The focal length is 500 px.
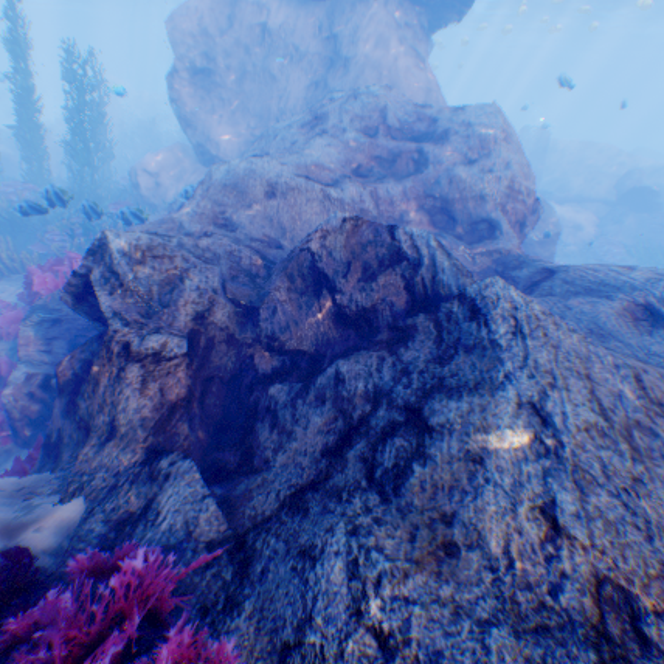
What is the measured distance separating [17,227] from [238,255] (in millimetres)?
12868

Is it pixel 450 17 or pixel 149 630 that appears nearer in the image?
pixel 149 630

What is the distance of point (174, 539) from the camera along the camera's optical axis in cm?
334

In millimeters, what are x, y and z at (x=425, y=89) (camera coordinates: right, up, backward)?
(2975, 7791, -15623)

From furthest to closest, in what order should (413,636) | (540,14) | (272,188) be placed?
1. (540,14)
2. (272,188)
3. (413,636)

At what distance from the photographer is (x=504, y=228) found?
921cm

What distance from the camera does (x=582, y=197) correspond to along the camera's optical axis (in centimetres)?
2551

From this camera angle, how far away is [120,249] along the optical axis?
5.19 metres

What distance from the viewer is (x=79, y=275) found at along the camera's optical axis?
562 cm

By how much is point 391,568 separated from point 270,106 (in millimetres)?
16873

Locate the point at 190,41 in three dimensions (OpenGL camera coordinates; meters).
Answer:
(-4.87, 9.98, -16.28)

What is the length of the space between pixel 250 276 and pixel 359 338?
70.8 inches

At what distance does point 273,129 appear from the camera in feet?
42.7

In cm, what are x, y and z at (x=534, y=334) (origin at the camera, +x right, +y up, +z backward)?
(163, -1, -410)

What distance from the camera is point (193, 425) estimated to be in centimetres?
486

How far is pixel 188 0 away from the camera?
16769 mm

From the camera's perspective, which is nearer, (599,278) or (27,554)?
(27,554)

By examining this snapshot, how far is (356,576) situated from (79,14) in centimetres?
8199

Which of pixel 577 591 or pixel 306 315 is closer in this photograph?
pixel 577 591

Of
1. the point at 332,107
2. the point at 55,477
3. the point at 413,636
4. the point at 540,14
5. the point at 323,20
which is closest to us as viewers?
the point at 413,636

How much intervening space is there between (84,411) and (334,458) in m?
2.69

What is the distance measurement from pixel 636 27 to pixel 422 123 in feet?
183

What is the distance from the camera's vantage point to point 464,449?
341cm
